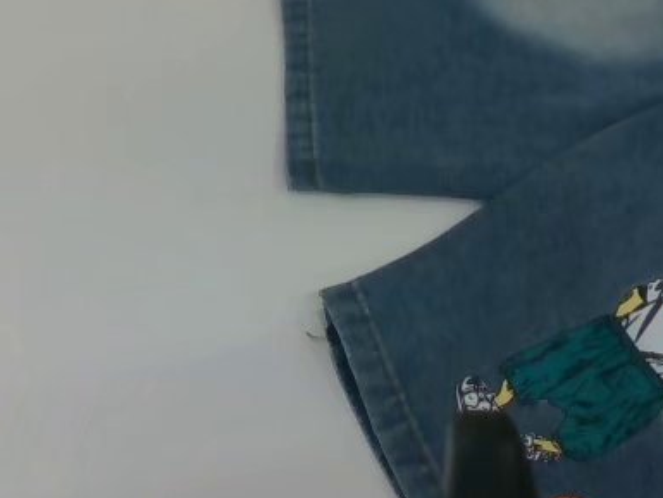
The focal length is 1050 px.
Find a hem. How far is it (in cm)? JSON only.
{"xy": [367, 374], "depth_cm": 48.6}
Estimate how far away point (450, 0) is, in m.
0.626
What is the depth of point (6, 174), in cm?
57.3
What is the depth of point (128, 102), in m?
0.602
